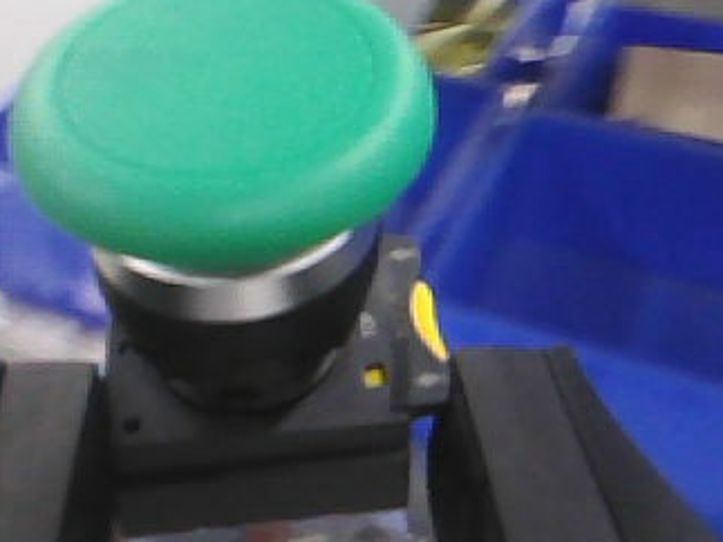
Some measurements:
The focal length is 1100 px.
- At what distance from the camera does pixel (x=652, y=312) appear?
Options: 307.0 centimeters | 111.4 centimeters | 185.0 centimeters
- 111.4 centimeters
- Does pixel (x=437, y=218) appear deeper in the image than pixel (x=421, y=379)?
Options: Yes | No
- Yes
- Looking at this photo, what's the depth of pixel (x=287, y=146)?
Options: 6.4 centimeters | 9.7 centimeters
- 9.7 centimeters
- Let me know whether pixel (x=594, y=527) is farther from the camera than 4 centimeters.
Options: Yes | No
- Yes
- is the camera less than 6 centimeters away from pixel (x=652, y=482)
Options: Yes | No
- No
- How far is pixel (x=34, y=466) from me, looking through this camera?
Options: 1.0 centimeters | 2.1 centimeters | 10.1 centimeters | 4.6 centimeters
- 10.1 centimeters
